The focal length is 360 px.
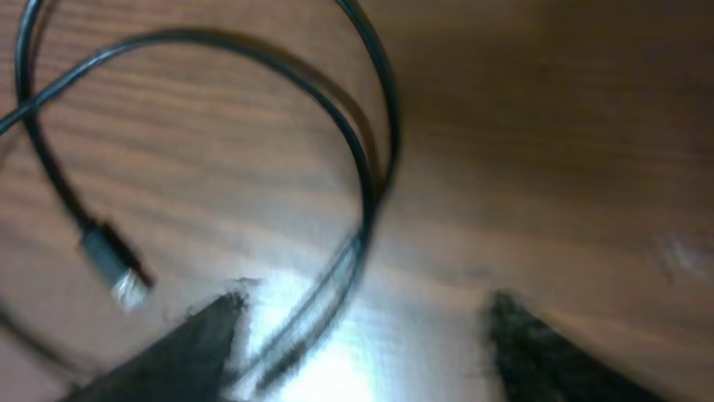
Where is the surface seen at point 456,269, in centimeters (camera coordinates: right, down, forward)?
(4.4, 3.0, 15.4)

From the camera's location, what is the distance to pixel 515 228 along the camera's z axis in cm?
14.9

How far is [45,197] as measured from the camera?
6.84 inches

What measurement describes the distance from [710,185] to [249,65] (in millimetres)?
190

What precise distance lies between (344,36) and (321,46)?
10 mm

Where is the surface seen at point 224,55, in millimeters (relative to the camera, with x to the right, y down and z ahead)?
(-56, -62, 155)

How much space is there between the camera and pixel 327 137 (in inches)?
6.06

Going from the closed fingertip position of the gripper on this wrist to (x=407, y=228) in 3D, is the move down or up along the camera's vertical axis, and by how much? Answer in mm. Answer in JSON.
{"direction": "up", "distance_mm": 23}

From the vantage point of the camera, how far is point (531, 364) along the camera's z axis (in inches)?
2.85

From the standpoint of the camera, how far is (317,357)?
16.7 centimetres

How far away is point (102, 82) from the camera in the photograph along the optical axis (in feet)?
0.535

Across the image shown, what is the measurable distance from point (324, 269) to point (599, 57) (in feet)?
0.458

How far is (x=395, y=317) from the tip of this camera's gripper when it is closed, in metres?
0.070

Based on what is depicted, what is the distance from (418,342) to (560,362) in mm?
101

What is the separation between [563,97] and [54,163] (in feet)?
0.750

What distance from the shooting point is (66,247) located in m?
0.176

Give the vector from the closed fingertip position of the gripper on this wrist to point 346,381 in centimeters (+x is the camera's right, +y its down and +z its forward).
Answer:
(-0.3, 4.9, 7.2)

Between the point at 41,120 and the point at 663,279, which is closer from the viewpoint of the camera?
the point at 663,279

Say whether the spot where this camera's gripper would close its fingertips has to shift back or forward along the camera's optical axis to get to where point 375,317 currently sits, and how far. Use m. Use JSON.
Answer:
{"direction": "forward", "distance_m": 0.066}

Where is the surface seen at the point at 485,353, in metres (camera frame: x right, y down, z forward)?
(0.058, 0.067, 0.157)

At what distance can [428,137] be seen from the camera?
0.149 meters

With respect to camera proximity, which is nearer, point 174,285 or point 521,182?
point 521,182

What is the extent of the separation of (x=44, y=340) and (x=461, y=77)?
238 millimetres

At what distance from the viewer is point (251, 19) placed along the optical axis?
152 millimetres
